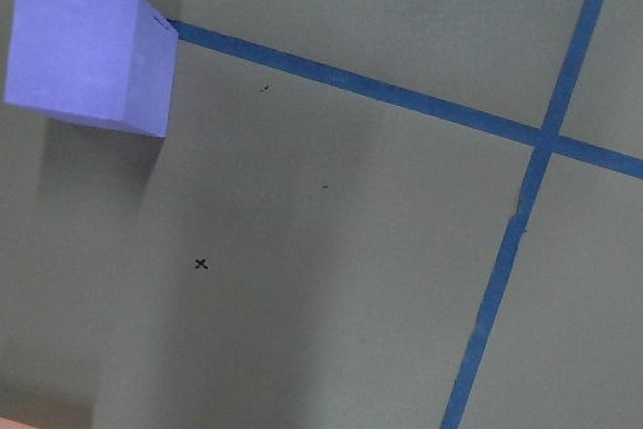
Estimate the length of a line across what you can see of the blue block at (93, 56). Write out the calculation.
Real size ≈ 8.0 cm
Endpoints: (11, 45), (173, 68)
Apparent size = sqrt((173 - 11)^2 + (68 - 45)^2) = 164 px
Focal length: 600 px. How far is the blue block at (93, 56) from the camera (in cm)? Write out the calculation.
Distance from the camera = focal length * real size / apparent size = 600 * 8.0 / 164 = 29.3 cm
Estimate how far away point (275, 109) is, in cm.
34.0
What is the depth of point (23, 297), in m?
0.353
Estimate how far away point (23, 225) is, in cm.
35.0
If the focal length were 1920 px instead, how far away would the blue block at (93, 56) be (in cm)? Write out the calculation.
Distance from the camera = focal length * real size / apparent size = 1920 * 8.0 / 164 = 93.7 cm
